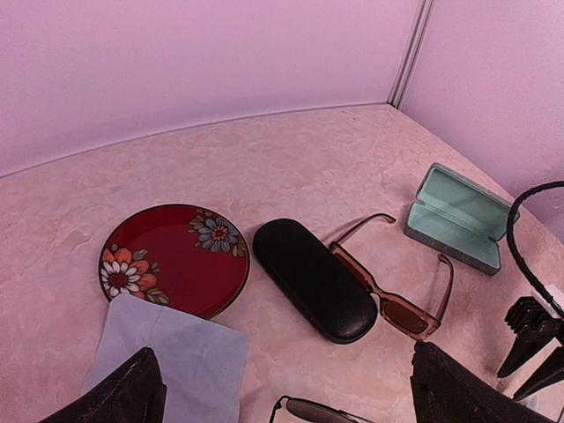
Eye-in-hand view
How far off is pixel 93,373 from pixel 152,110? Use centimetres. Roughly 43.3 cm.
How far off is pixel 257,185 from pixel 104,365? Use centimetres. Roughly 30.5 cm.
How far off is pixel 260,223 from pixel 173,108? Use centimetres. Roughly 29.5 cm.
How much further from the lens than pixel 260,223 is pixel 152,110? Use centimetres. Roughly 11.1 cm.
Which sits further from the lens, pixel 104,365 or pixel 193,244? Pixel 193,244.
